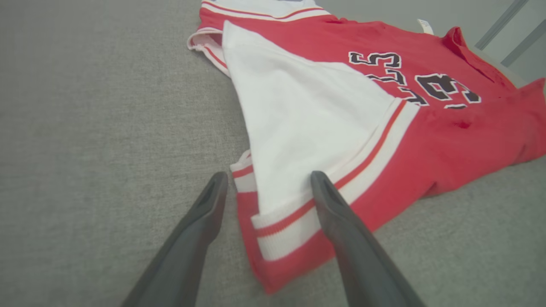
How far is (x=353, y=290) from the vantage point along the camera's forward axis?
6.3 centimetres

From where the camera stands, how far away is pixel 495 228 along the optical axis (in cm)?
13.8

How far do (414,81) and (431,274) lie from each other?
177 mm

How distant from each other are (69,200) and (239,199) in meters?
0.08

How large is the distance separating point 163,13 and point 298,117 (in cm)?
19.5

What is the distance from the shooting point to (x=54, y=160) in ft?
0.32

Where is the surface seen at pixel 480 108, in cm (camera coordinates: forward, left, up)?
(19.5, -20.4, 5.4)

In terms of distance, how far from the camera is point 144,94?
13.1cm

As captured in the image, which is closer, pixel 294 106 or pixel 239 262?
pixel 239 262

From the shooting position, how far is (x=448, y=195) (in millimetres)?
144

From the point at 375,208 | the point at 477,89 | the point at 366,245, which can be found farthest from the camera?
the point at 477,89

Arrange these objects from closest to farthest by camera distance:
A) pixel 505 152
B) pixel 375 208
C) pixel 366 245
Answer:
pixel 366 245
pixel 375 208
pixel 505 152

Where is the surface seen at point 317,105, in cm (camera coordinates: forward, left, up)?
(13.6, -2.9, 3.7)

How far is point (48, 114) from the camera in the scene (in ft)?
0.36

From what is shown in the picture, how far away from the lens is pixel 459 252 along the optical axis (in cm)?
12.3

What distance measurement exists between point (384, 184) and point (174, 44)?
0.19 metres

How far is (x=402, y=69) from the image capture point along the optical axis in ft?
0.70

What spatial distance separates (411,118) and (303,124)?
0.287ft

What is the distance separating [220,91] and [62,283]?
128 mm

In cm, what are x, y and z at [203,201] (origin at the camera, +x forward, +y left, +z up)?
(8.4, 2.7, -1.5)

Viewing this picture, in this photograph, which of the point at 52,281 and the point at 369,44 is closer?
the point at 52,281

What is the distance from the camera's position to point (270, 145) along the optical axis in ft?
0.37

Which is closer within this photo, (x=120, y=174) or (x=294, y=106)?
(x=120, y=174)
